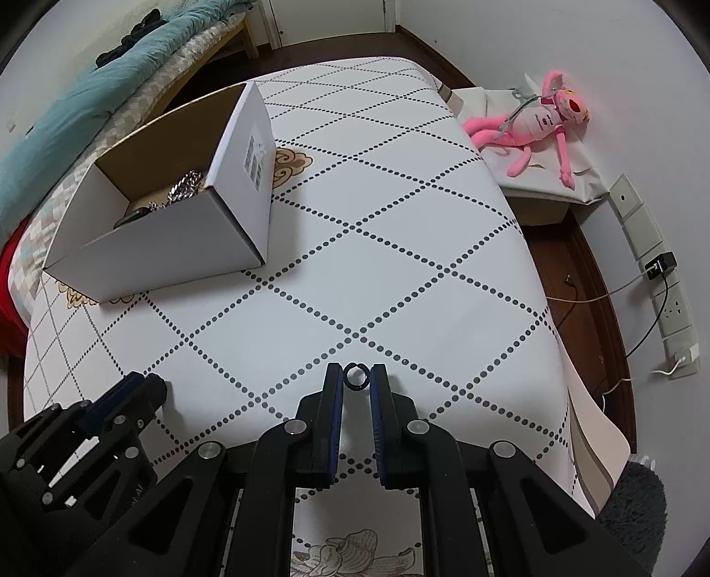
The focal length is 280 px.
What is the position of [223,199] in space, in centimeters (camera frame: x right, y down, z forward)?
(-6.0, -4.1, 11.4)

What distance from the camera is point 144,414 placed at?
111 mm

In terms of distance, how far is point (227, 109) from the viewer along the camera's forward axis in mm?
169

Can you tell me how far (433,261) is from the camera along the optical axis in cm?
16.0

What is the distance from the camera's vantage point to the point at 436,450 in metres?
0.062

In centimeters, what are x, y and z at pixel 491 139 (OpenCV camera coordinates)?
(31.9, -35.3, 53.8)

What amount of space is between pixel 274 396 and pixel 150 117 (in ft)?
2.753

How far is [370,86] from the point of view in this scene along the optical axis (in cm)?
25.6

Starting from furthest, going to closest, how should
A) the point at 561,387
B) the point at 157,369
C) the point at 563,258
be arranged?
the point at 563,258, the point at 157,369, the point at 561,387

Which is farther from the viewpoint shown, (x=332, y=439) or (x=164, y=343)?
(x=164, y=343)

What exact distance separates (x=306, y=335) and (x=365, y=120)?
0.197 metres

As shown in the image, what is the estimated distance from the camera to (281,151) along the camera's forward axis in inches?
8.52

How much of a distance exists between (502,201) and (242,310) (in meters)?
0.190

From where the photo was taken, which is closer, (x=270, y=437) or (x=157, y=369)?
(x=270, y=437)

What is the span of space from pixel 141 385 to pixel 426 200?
0.214m

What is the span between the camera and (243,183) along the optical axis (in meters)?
0.139

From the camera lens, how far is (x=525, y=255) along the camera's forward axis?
6.15 inches
